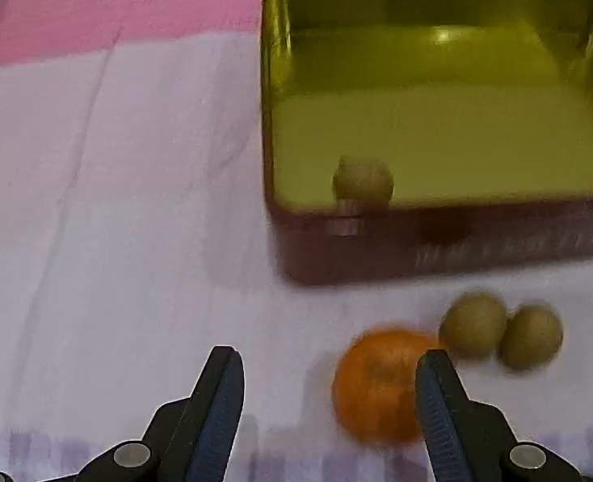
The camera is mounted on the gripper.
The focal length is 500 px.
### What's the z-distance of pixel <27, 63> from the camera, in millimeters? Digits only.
310

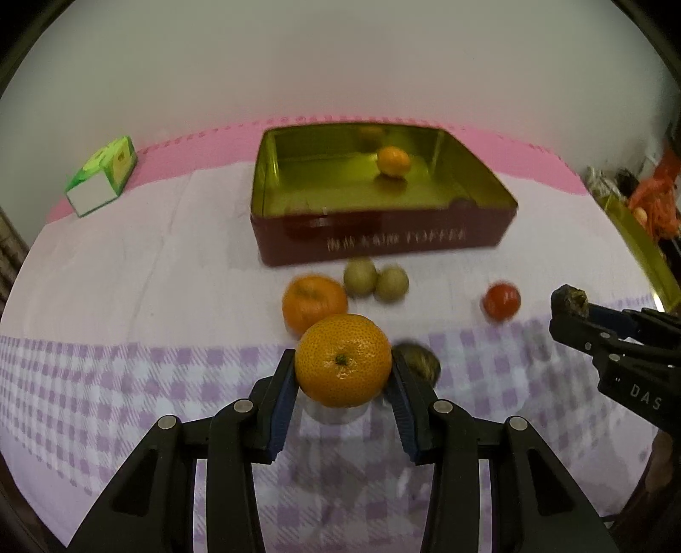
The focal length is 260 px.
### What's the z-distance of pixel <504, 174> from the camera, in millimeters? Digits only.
324

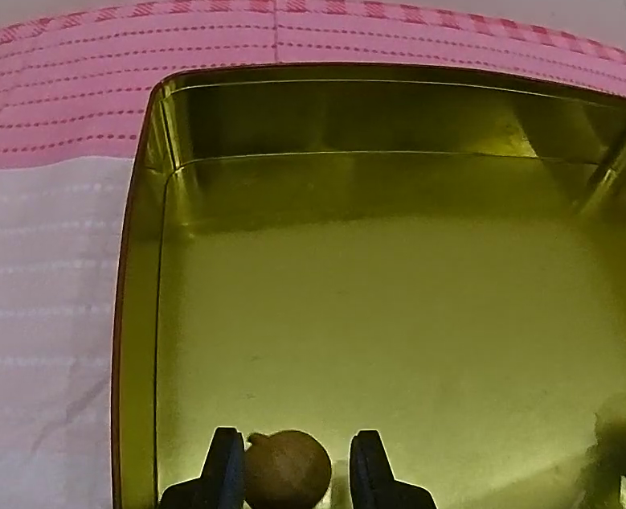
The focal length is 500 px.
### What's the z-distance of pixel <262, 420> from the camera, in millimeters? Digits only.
150

